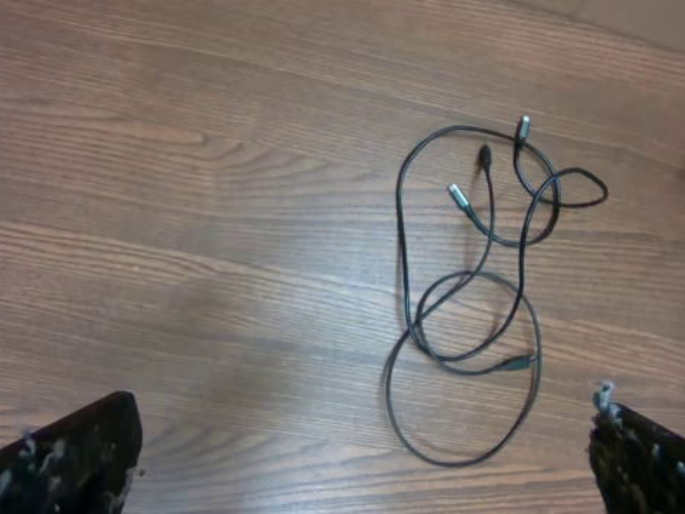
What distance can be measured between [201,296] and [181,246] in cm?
5.3

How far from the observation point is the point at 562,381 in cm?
50.5

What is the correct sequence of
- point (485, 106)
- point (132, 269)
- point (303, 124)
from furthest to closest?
point (485, 106), point (303, 124), point (132, 269)

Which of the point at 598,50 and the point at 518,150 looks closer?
the point at 518,150

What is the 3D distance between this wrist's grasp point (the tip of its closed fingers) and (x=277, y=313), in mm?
384

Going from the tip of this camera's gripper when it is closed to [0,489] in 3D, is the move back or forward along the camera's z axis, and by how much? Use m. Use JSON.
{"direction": "back", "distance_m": 0.031}

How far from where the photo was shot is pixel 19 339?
0.437 meters

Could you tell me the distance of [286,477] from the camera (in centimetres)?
45.4

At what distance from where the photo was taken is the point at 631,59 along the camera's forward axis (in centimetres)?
57.3

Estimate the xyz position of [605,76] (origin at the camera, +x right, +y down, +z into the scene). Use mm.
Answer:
(335, -230, 564)

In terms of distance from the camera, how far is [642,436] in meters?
0.076

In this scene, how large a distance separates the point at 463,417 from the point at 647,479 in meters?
0.438

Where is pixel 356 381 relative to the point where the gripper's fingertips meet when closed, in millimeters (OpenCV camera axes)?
(9, 94, 379)

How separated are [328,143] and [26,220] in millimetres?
299

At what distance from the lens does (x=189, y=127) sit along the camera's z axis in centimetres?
48.5

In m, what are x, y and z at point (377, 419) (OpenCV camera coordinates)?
(0.036, 0.166, 0.473)

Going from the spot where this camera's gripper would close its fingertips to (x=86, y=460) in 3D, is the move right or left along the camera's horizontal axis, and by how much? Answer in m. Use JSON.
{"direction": "left", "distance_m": 0.049}

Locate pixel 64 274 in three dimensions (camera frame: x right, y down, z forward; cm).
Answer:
(-25.9, 1.7, 45.0)

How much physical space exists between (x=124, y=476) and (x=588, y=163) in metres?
0.588

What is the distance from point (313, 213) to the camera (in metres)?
0.490

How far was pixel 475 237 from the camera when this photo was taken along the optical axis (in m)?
0.512

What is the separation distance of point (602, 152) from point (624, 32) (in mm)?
167

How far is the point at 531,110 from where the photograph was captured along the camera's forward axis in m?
0.543

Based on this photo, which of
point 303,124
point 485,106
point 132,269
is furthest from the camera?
point 485,106

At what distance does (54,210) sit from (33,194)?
2.4 cm

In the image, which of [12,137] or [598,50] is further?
[598,50]

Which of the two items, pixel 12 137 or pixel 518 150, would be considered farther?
pixel 518 150
